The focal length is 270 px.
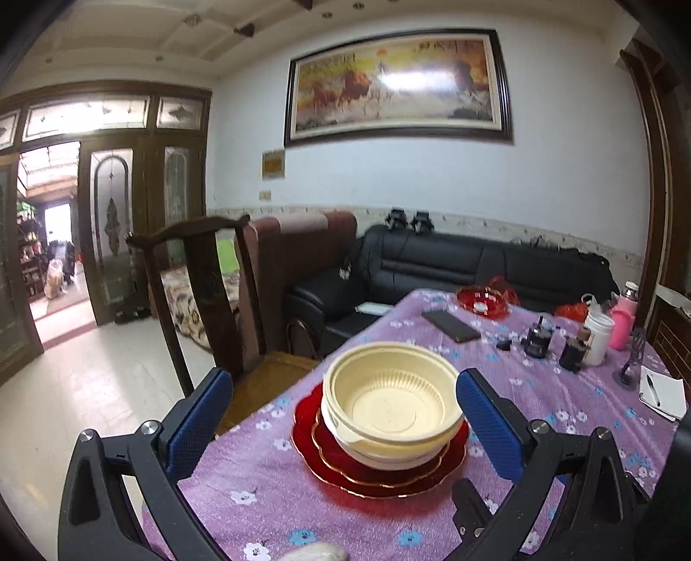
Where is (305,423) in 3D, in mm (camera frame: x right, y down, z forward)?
(-46, 154, 278)

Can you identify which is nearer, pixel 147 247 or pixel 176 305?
pixel 147 247

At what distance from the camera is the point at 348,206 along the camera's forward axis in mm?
2057

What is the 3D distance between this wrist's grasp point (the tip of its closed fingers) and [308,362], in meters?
0.827

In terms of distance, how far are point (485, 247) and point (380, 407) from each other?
4.915ft

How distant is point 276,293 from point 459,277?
3.536 feet

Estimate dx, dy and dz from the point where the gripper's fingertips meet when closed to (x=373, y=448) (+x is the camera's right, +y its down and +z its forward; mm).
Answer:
(24, 97, 63)

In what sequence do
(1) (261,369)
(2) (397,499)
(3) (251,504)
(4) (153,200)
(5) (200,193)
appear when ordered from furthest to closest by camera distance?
(5) (200,193), (4) (153,200), (1) (261,369), (2) (397,499), (3) (251,504)

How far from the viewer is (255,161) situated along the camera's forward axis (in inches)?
94.92

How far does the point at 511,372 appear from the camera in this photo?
0.420 m

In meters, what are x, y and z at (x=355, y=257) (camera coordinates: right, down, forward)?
(0.073, -0.235, 1.822)

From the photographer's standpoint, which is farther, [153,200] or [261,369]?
[153,200]

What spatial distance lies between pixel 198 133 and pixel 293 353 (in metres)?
2.906

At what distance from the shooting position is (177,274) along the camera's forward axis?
216.0cm

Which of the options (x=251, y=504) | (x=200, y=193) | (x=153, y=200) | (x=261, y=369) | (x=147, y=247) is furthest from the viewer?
(x=200, y=193)

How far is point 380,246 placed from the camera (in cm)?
173.9

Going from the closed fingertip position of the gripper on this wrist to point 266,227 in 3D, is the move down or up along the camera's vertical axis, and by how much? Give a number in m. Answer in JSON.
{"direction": "up", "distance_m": 0.359}

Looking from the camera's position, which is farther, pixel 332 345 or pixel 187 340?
pixel 187 340

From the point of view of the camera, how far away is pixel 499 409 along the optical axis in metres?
0.074

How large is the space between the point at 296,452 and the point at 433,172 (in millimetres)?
1855

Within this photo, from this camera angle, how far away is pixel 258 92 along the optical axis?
2.152 metres

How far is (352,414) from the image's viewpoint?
10.47 inches

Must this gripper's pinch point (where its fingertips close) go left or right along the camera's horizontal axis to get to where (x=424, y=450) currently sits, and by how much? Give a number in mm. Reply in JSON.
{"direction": "right", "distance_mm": 68}

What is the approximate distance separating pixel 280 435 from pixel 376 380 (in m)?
0.140

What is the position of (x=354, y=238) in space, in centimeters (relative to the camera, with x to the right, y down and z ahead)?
(7.5, -40.9, 202.0)

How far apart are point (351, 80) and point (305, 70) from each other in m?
0.556

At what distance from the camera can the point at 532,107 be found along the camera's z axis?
3.715 ft
